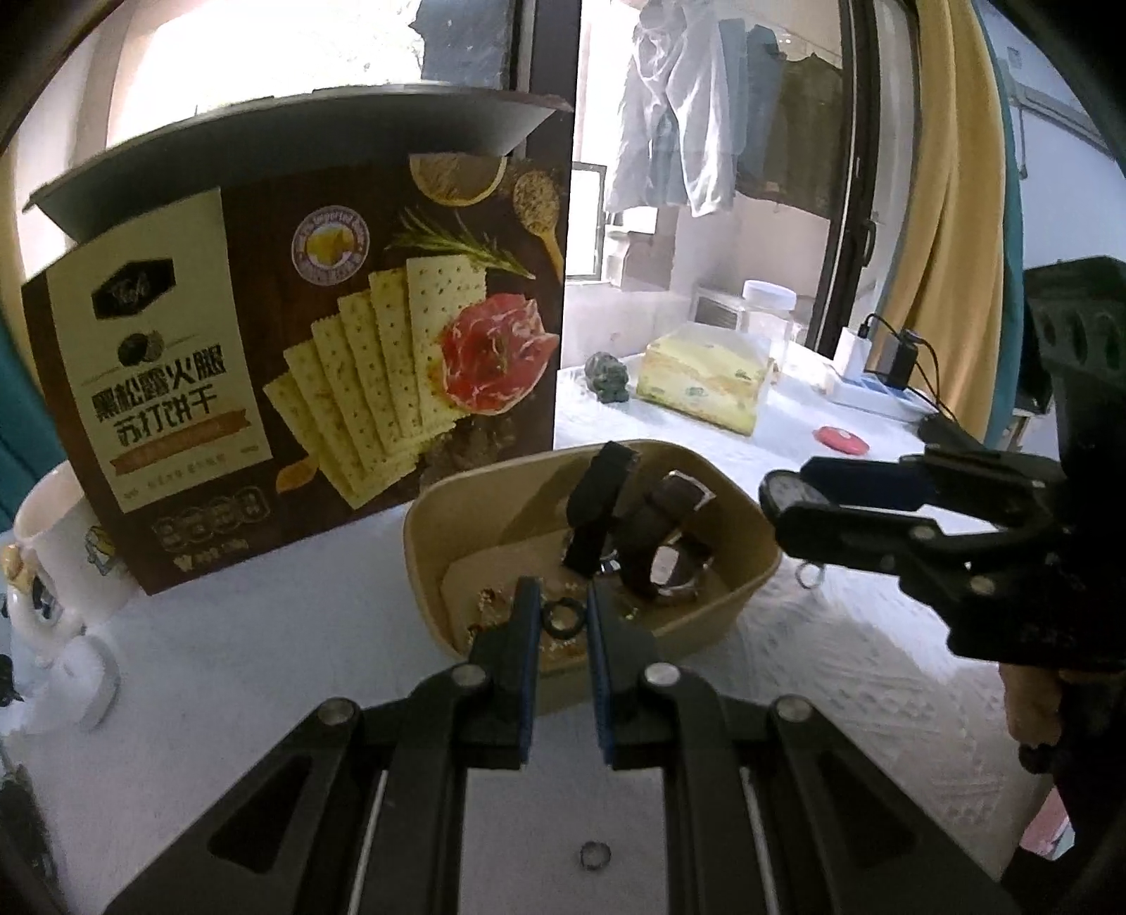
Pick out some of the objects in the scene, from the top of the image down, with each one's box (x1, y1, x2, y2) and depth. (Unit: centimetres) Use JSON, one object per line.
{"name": "brown cracker box", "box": [23, 154, 566, 593], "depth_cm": 16.5}
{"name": "red oval object", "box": [441, 294, 559, 415], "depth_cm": 25.7}
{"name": "yellow tissue pack", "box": [637, 323, 771, 436], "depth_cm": 37.0}
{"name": "white power strip", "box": [826, 372, 937, 422], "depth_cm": 41.9}
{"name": "brown cardboard tray", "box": [404, 440, 781, 712], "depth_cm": 23.5}

